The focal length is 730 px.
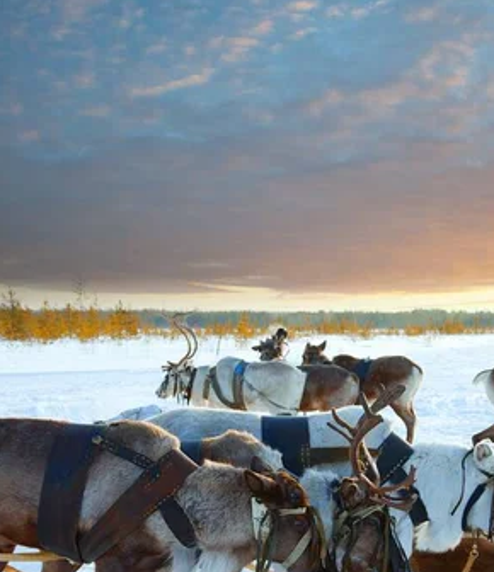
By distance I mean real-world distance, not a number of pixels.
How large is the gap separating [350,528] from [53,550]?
77.4 inches

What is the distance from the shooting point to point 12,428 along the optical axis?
486 cm

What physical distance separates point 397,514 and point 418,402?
14445mm

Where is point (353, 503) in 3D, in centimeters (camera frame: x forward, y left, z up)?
(507, -75, -153)

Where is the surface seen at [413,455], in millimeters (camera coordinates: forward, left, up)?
(5942, -1374, -1404)

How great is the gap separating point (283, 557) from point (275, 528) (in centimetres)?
25

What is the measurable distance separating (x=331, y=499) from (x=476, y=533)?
53.3 inches

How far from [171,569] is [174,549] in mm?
194

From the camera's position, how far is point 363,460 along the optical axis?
18.4ft

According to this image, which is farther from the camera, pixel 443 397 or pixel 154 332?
pixel 154 332

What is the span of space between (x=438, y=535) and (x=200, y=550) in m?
2.06

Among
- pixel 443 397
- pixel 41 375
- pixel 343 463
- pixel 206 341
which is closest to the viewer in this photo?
pixel 343 463

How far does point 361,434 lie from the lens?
16.9ft

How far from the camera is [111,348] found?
1656 inches

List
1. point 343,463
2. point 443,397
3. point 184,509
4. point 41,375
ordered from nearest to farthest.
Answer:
point 184,509, point 343,463, point 443,397, point 41,375

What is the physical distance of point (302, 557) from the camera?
4.81m

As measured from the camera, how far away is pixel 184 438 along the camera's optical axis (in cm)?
627

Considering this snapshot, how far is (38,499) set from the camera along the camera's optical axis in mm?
4607

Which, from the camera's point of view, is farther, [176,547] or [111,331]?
[111,331]

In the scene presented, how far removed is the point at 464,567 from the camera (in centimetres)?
575

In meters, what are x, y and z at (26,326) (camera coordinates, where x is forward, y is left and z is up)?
(63.26, 18.72, -3.47)

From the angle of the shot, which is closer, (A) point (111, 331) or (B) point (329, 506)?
(B) point (329, 506)

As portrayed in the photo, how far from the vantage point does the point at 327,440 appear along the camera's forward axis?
5.99 metres
